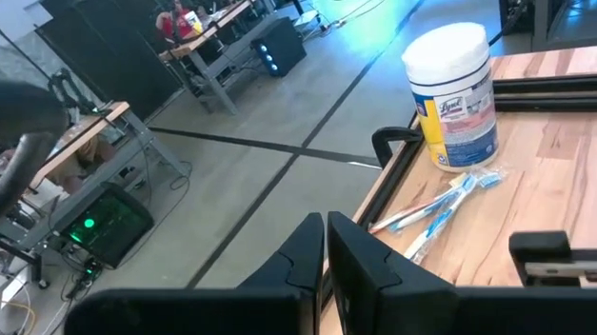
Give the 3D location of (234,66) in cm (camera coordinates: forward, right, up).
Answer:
(413.6, -85.7, 135.8)

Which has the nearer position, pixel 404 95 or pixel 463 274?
pixel 463 274

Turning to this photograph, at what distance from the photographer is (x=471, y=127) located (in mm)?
447

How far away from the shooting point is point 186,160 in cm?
337.5

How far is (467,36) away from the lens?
40.0cm

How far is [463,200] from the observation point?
47.6 cm

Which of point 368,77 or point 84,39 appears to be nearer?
point 368,77

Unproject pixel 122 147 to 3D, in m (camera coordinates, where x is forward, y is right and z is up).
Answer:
(2.763, -1.591, 0.184)

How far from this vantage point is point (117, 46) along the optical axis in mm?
4786

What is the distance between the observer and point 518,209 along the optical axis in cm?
42.7

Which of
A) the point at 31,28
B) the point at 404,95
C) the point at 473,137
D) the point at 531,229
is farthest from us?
the point at 31,28

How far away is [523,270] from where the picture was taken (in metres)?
0.222

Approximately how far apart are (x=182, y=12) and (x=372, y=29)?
2110 millimetres

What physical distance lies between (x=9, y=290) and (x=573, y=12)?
15.556 ft

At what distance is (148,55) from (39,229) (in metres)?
3.635

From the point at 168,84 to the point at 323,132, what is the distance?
400.5 centimetres

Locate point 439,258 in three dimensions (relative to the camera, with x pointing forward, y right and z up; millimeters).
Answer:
(431, 198, -128)

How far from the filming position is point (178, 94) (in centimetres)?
549.0

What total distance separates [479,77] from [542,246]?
0.898ft

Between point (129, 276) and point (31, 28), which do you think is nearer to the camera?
point (129, 276)

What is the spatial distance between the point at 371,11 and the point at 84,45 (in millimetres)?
4162

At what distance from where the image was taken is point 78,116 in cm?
292.1

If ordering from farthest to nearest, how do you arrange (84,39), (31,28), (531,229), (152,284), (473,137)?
(84,39) → (31,28) → (152,284) → (473,137) → (531,229)
